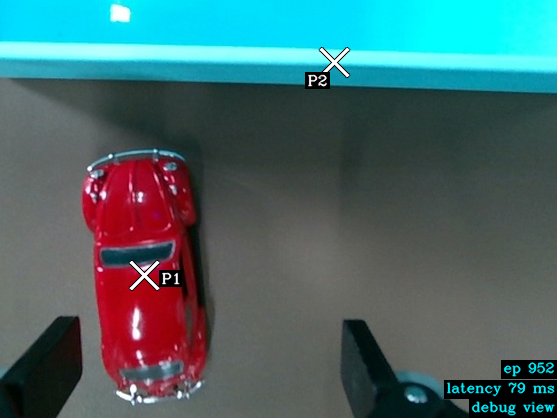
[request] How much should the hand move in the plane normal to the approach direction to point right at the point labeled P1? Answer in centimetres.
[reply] left by 3.0cm, up by 1.3cm
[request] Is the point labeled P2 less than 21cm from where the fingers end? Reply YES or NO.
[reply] YES
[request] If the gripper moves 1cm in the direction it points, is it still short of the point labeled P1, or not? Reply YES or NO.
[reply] YES
